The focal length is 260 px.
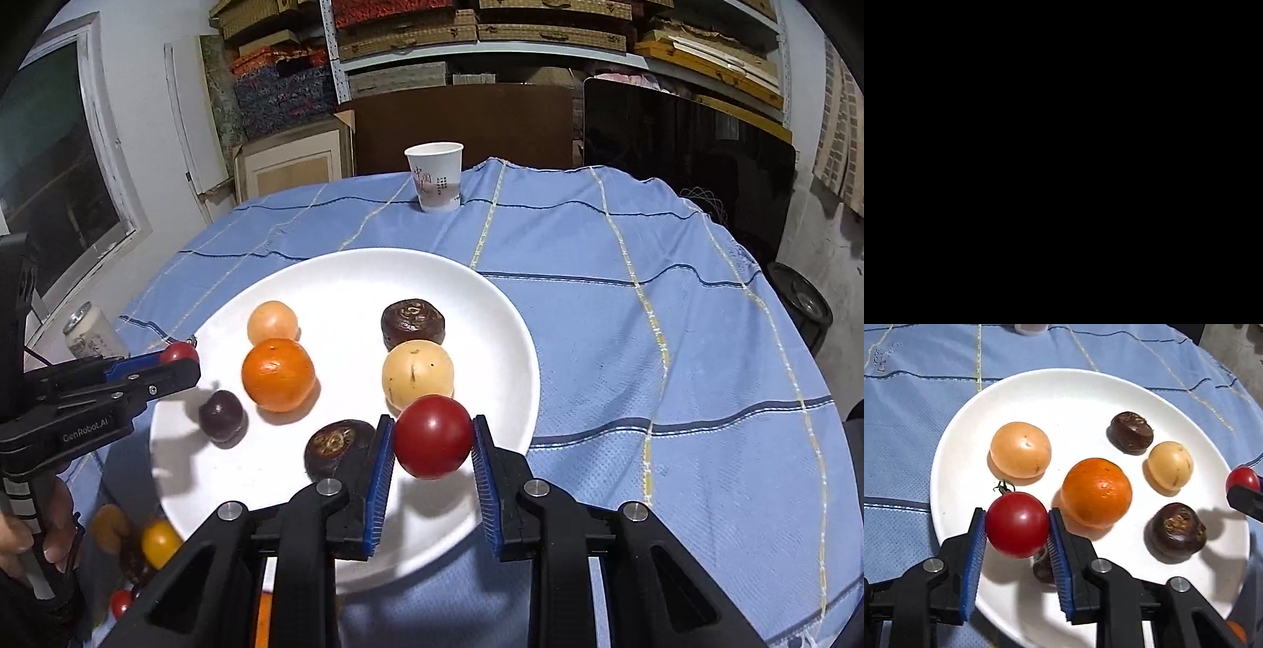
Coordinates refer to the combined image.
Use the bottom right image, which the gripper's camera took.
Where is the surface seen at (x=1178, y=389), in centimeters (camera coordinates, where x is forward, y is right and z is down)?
(36.2, 18.4, -14.0)

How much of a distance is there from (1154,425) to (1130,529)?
0.398 ft

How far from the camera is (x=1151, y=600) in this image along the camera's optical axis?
0.074 m

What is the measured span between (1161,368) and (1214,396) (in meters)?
0.102

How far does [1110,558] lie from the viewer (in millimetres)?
177

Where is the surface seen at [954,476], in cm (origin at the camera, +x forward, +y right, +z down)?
(15.6, -6.8, -0.5)

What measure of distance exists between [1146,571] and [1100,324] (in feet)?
1.493

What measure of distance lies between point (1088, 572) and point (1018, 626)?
0.060 metres

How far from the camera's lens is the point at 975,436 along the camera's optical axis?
0.183m

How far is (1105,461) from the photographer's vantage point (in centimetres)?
17.1

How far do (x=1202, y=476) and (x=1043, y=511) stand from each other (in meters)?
0.191

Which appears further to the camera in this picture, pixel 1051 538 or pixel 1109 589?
pixel 1051 538

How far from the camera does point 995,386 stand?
0.201 metres

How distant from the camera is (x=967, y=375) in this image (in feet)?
0.870

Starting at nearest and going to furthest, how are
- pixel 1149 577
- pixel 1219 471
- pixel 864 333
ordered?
1. pixel 1149 577
2. pixel 1219 471
3. pixel 864 333

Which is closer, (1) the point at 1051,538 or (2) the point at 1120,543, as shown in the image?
(1) the point at 1051,538

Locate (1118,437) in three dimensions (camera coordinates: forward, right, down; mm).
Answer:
(233, 51, -43)

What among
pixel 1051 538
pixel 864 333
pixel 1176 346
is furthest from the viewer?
pixel 1176 346

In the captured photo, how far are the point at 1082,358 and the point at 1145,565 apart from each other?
29.2 cm

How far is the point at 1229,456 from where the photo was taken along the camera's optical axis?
27.6 centimetres

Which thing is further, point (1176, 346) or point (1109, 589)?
point (1176, 346)

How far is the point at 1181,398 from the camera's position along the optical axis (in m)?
0.346

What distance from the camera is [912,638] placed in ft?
0.149
